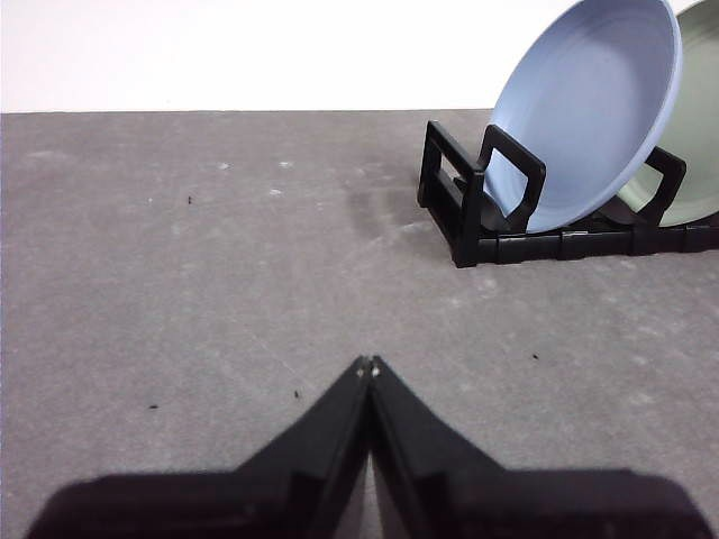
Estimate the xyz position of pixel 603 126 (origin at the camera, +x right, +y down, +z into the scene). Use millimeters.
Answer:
(177, -109, 386)

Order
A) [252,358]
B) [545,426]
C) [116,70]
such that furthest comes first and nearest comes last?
[116,70] → [252,358] → [545,426]

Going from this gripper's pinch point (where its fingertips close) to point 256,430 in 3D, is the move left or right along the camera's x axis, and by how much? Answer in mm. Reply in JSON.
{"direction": "left", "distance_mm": 56}

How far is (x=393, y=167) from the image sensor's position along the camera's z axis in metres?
0.549

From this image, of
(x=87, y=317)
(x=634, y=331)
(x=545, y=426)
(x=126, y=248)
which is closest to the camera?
(x=545, y=426)

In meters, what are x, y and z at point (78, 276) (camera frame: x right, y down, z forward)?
(-0.198, 0.004, 0.350)

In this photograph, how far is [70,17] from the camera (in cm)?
59.7

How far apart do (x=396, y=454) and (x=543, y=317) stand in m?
0.284

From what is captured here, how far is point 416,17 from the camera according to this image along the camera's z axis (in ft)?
2.215

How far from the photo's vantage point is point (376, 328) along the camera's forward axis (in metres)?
0.325

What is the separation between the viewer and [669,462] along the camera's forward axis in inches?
9.88

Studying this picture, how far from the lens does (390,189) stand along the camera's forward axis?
504 millimetres

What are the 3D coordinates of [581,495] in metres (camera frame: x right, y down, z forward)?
(0.022, 0.024, 0.054)

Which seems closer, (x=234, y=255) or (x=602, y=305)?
(x=602, y=305)

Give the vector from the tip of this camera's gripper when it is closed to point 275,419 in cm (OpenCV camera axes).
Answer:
(-4.8, 4.6, 13.6)

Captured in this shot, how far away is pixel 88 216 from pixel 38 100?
32.1cm

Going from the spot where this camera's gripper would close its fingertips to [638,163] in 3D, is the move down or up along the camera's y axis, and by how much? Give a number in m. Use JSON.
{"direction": "up", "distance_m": 0.099}

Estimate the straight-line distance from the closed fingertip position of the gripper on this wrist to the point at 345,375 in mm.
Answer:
10

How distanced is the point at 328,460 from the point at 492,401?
0.703 ft

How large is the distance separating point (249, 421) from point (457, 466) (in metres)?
0.198

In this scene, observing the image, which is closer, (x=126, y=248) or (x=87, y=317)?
(x=87, y=317)

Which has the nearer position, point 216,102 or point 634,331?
point 634,331

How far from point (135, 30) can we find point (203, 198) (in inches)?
11.90

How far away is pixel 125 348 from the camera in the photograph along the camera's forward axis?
29.5 cm

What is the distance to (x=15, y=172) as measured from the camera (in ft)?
1.578

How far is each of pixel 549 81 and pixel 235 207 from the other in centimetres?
29.9

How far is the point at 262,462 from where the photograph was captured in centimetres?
8.0
